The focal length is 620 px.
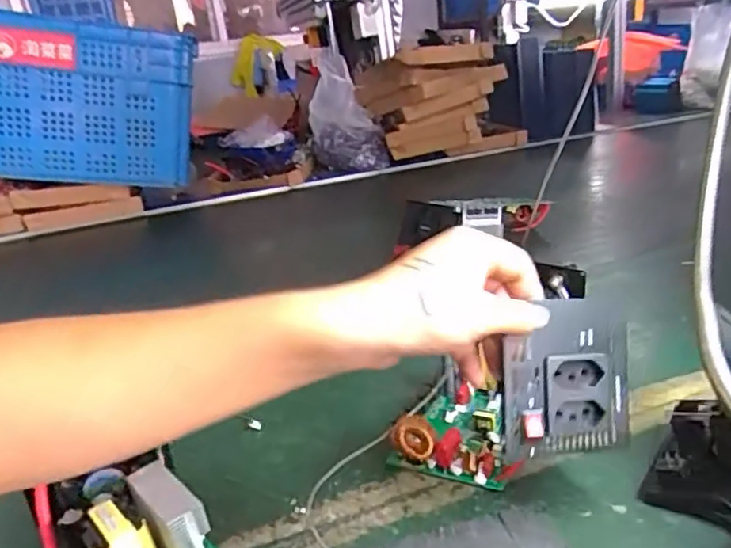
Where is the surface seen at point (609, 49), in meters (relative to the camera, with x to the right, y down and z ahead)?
(0.748, -0.687, 1.849)

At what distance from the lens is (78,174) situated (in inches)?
53.47

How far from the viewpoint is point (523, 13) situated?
8.242ft

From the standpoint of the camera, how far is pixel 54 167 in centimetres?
133.9

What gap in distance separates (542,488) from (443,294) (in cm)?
20.1

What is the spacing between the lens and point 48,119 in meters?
1.307

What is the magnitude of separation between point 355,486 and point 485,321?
206 mm

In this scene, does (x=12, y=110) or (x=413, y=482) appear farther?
(x=12, y=110)

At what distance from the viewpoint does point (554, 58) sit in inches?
72.19

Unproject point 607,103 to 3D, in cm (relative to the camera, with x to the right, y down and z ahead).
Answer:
(83.8, -58.9, 208.5)

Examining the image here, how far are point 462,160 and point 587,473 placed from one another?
3.961 feet

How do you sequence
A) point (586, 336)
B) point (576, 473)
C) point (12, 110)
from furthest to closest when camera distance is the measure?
point (12, 110) > point (576, 473) > point (586, 336)

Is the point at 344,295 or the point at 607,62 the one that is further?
the point at 607,62

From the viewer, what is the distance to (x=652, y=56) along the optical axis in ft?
6.337

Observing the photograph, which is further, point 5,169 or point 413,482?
point 5,169

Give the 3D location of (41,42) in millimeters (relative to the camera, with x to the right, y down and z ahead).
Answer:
(-621, -446, 1253)

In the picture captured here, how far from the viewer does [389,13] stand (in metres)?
1.979

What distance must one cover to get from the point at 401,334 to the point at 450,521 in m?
0.169

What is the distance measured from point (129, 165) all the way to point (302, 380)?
1.169 metres

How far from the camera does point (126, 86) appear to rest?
1.316 meters

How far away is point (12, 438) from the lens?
0.325 meters

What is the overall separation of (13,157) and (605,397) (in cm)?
130.6

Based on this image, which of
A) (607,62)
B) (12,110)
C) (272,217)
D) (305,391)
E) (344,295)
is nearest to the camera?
(344,295)
